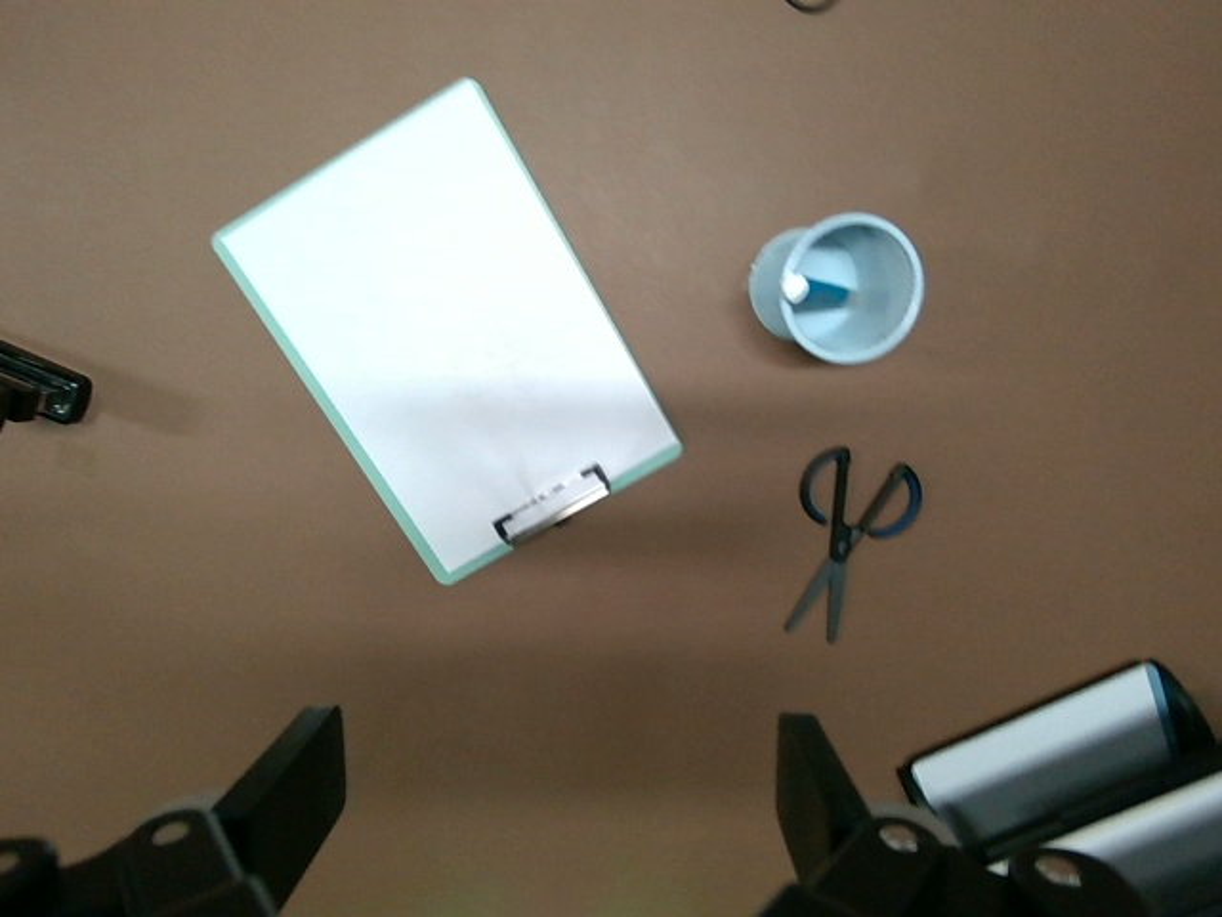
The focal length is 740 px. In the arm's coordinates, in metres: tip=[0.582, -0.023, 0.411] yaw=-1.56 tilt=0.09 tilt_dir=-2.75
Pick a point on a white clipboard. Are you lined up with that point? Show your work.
White clipboard: at (413, 276)
Where the gripper would land: (578, 436)
Error right in the picture ≈ -0.118 m
Error up in the picture ≈ 0.120 m
Picture right, in the arm's axes = (cos(yaw), sin(yaw)) = (cos(-1.56), sin(-1.56)) = (0.011, -1.000)
Picture up, in the arm's axes = (-sin(yaw), cos(yaw)) = (1.000, 0.011)
Move = error right × picture right + error up × picture up = -0.118 × (0.011, -1.000) + 0.120 × (1.000, 0.011) = (0.119, 0.119) m
Target = tip + move = (0.582, -0.023) + (0.119, 0.119) = (0.701, 0.096) m
Distance to move = √(0.119² + 0.119²) = 0.168 m
Lined up (within 0.02 m)? 0.168 ≥ 0.02, so no
